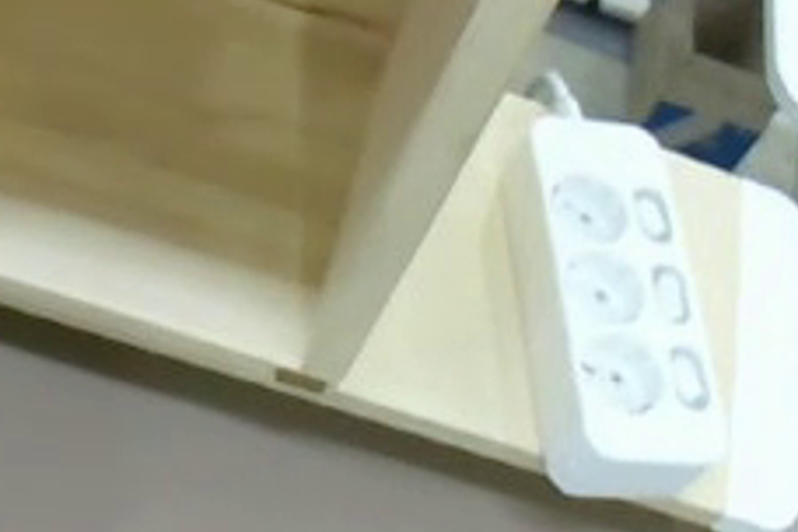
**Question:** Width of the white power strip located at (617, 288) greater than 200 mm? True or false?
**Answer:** false

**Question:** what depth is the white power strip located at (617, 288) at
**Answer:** roughly 539 mm

